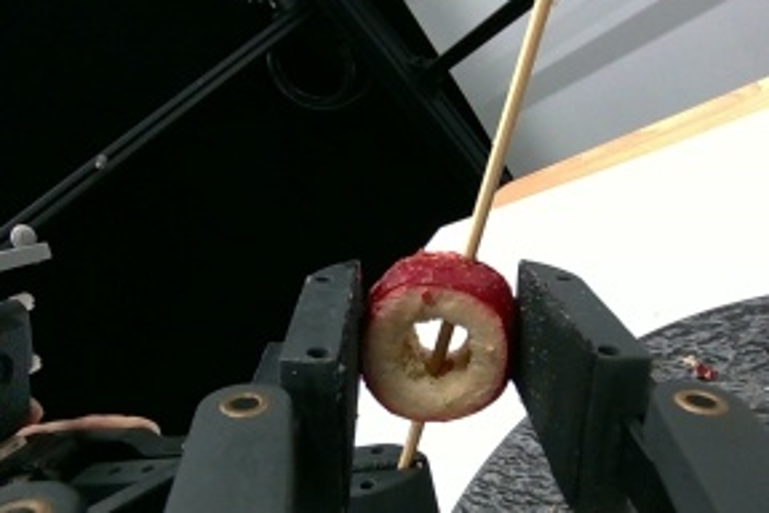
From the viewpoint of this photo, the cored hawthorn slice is 9.7 centimeters away.
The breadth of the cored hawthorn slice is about 2.4 centimeters.
